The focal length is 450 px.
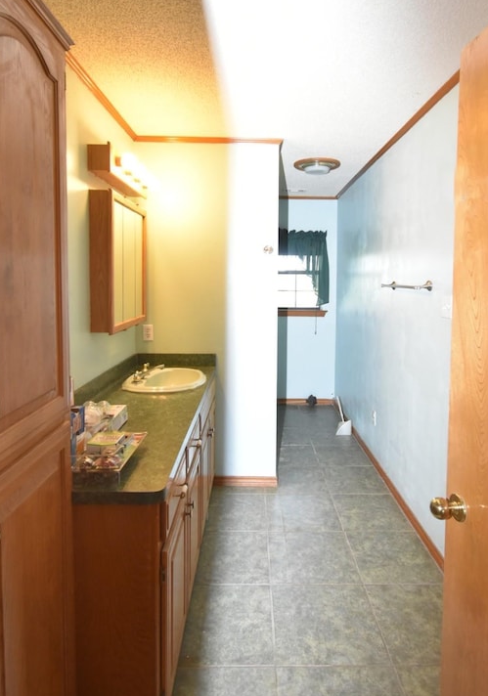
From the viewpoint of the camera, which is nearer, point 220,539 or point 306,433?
point 220,539

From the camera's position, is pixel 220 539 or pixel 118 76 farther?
pixel 220 539

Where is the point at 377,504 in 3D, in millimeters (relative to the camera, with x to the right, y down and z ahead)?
(890, 1033, 2980)

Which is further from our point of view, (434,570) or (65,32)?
(434,570)

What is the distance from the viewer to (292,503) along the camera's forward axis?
299 centimetres

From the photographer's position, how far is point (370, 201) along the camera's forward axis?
361 cm

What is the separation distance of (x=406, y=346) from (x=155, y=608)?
81.4 inches

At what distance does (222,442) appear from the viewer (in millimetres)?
3213

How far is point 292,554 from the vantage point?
8.02ft

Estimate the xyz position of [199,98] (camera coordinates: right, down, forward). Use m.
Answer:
(-0.23, -1.30, 2.26)

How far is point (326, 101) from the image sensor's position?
2278 millimetres

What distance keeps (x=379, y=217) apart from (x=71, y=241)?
2.33 meters

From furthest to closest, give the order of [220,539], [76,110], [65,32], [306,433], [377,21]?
[306,433] → [220,539] → [76,110] → [377,21] → [65,32]

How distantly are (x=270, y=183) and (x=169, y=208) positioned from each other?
0.70 m

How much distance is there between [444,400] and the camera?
7.28 feet

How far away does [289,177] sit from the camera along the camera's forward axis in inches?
159

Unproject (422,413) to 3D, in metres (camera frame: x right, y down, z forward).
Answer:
(1.01, 0.36, 2.51)

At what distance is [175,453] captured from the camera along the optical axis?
159cm

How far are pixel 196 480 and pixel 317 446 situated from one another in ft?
6.99

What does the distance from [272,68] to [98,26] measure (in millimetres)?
734

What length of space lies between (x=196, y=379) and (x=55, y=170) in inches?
66.5

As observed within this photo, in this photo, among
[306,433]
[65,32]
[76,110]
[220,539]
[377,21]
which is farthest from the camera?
[306,433]

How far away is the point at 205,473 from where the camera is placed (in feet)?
8.22
